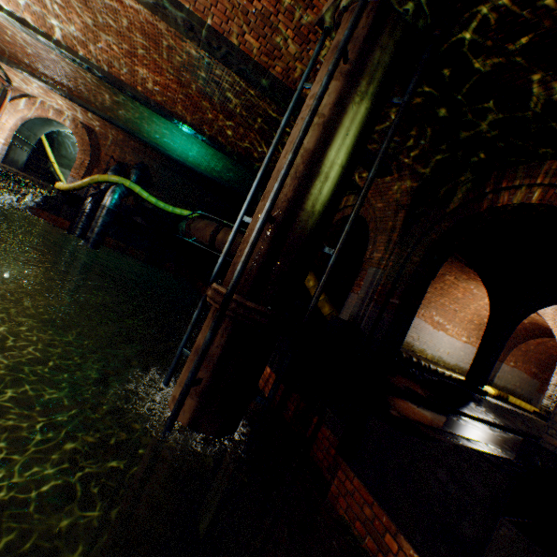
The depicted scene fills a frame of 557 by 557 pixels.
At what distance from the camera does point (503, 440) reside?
21.5 ft

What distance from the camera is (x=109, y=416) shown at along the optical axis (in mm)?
9190

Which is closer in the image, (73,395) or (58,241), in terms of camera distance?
(73,395)

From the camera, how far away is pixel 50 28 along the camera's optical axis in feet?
26.0

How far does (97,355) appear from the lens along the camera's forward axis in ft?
42.4

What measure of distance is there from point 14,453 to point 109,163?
1443 centimetres

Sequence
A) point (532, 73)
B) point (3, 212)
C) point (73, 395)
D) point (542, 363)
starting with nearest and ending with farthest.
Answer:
point (532, 73)
point (73, 395)
point (3, 212)
point (542, 363)

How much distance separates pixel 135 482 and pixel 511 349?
21.5m

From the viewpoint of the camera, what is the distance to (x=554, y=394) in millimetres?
11791

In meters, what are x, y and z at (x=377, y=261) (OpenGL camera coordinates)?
(2.53, 0.43, -7.68)

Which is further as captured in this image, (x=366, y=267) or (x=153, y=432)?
(x=153, y=432)

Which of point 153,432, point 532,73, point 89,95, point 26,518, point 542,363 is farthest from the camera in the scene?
point 542,363

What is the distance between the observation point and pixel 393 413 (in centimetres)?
475

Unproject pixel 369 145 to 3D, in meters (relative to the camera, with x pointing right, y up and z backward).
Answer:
(1.99, 2.92, -6.63)

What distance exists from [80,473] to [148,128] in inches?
500

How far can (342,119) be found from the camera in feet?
12.1

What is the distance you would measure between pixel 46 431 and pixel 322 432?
7946 millimetres

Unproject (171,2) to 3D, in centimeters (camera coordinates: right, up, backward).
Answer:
(-175, 453, -493)

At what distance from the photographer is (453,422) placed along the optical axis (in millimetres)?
6016

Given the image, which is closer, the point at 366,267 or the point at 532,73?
the point at 532,73

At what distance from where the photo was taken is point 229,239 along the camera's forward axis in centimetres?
439

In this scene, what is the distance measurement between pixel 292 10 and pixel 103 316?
1615cm

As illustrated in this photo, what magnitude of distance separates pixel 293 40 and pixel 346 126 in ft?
8.19
